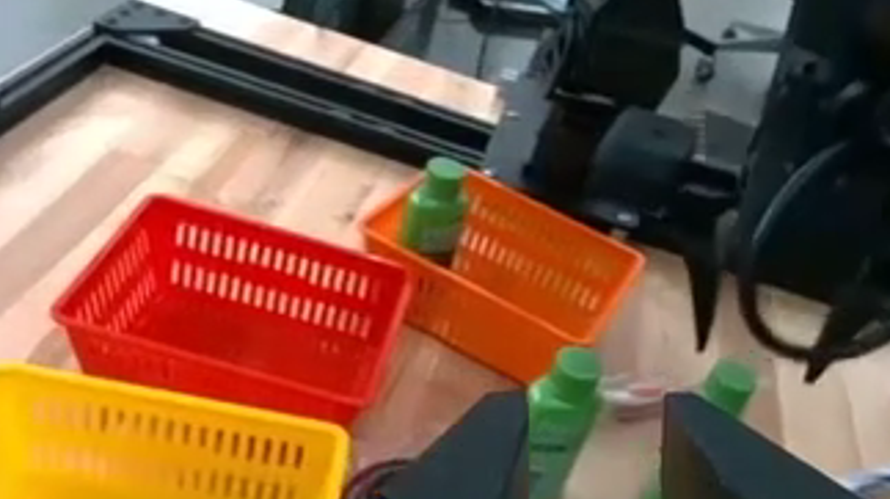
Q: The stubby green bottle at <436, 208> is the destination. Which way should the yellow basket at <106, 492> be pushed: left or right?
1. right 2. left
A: 1.
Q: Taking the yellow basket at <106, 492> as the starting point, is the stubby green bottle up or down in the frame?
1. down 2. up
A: 2.
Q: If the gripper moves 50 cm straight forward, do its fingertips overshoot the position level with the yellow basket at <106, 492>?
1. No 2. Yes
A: 2.
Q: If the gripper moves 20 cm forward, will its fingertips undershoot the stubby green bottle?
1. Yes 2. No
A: 1.
